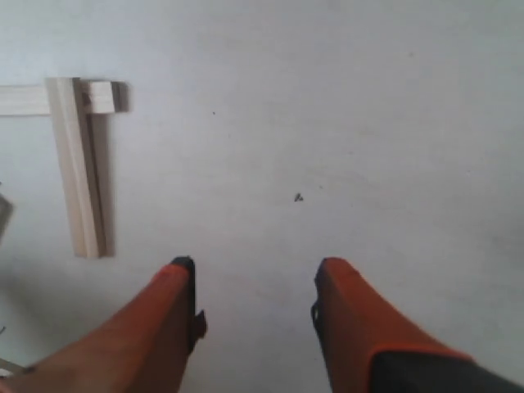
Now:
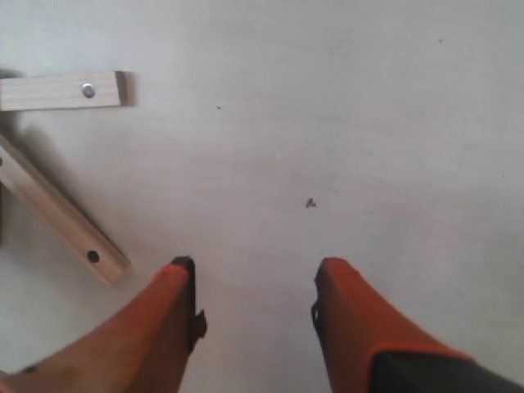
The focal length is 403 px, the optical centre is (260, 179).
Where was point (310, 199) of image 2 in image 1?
[298, 194]
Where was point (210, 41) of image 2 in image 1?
[199, 50]
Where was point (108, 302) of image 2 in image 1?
[111, 297]
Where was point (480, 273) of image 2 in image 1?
[452, 257]
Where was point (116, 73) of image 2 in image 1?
[112, 83]
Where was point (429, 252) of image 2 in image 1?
[407, 240]
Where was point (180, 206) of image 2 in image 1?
[176, 205]
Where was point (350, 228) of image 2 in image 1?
[335, 221]
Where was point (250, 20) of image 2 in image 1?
[237, 29]
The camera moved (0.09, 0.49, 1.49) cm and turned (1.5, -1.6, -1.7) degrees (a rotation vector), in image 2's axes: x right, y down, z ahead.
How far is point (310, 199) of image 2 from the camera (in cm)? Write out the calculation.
Same point in image 1: (298, 194)
Lens distortion: small
Corrected for the turn = (298, 194) rotated by (-1.5, 1.6, 1.7) degrees = (309, 206)
Shift in y = 206 − 199 = 7 px, too small to triangulate
Depth ≈ 19.7 cm
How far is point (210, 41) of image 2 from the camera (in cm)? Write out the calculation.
Same point in image 1: (199, 50)
Lens distortion: small
Corrected for the turn = (199, 50) rotated by (-1.5, 1.6, 1.7) degrees = (215, 60)
Shift in y = 60 − 41 = 19 px
Pixels from centre = 60 − 179 = -119 px
Depth = (focal length × move down − pixels from centre × move ahead) ÷ shift = (403 × 0.49 − (-119) × 1.49) ÷ 19 = (197.47 − (-177.31)) ÷ 19 = 374.78 ÷ 19 = 19.7 cm
